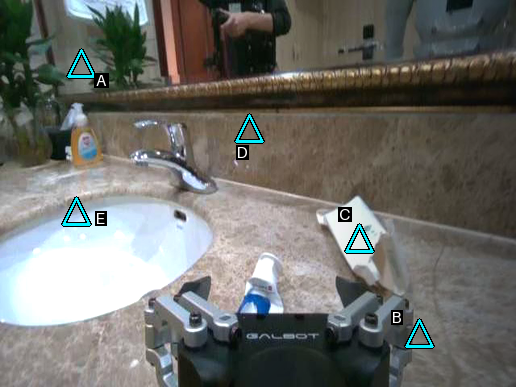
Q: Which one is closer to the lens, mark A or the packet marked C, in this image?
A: packet marked C
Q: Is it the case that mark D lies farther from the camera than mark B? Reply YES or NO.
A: YES
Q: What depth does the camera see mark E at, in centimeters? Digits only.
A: 60.8
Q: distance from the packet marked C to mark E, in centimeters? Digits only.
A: 62.0
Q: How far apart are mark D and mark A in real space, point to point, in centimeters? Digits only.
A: 117.8
